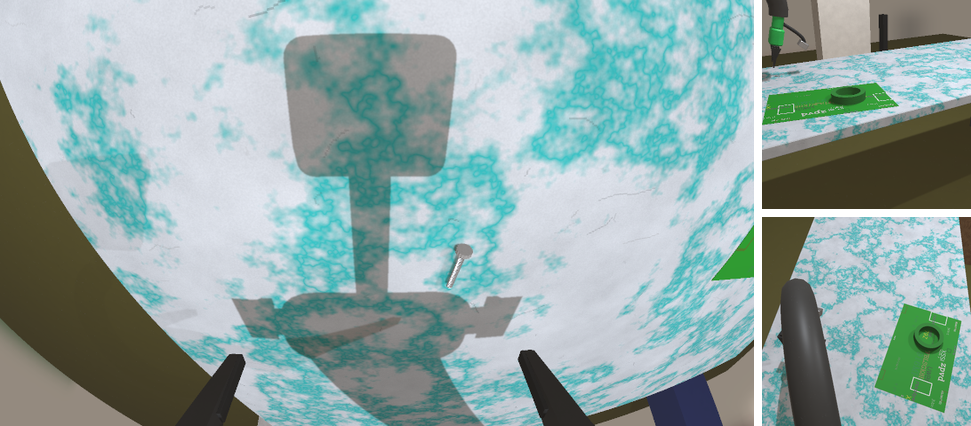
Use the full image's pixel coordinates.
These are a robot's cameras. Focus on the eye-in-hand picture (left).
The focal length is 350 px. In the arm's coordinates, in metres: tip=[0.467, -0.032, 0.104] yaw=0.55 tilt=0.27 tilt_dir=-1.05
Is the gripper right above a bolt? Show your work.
Bolt: pixel (463, 254)
Spot straight below the gripper: (381, 273)
Offset right in the picture ≈ 0.033 m
Offset up in the picture ≈ 0.019 m
Picture right, in the arm's axes = (cos(yaw), sin(yaw)) = (cos(0.55), sin(0.55)) = (0.853, 0.523)
Picture up, in the arm's axes = (-sin(yaw), cos(yaw)) = (-0.523, 0.853)
Move = offset right * picture right + offset up * picture up = 0.033 * (0.853, 0.523) + 0.019 * (-0.523, 0.853) = (0.018, 0.033) m
Target = tip + move = (0.467, -0.032) + (0.018, 0.033) = (0.485, 0.001) m
Length of the move = sqrt(0.018^2 + 0.033^2) = 0.038 m
Lined up (within 0.02 m)? 0.038 >= 0.02, so no
